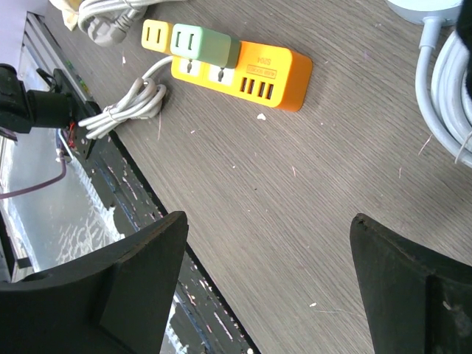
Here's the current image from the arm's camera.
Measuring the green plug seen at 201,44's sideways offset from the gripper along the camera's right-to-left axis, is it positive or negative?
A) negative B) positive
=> B) positive
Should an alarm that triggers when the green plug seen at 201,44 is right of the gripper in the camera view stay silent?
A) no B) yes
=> B) yes
